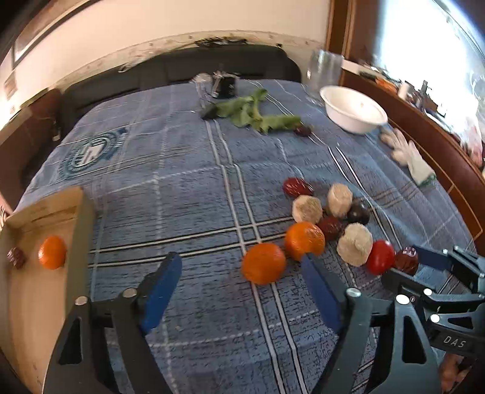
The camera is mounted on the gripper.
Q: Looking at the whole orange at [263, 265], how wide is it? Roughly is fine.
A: That'd be about 3 centimetres.
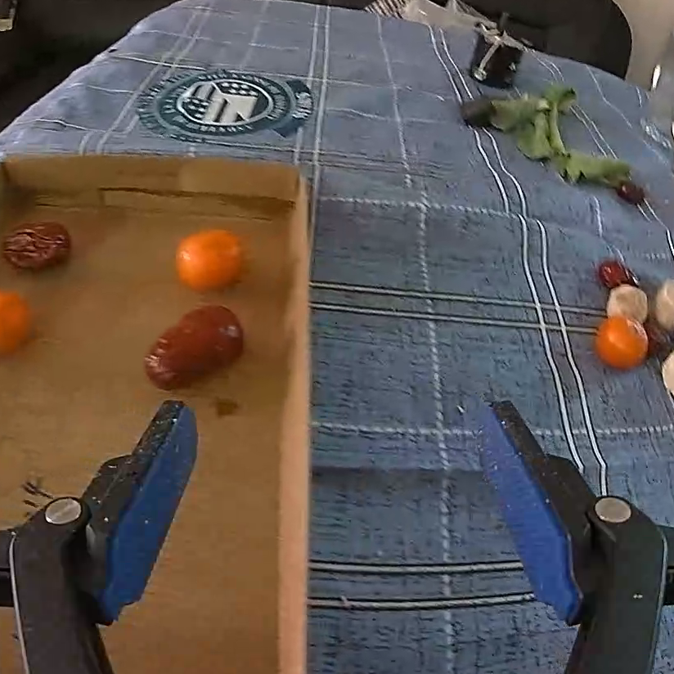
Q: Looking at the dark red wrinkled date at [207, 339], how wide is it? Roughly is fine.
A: That'd be about 3 centimetres.
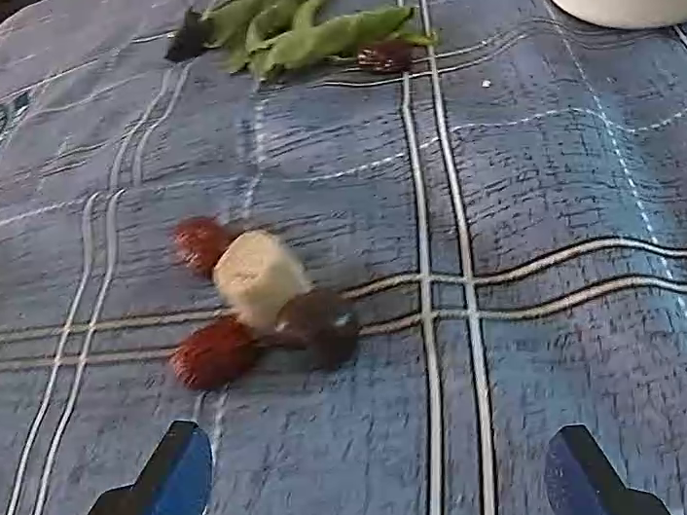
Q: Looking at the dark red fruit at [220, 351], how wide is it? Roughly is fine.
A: That'd be about 2 centimetres.
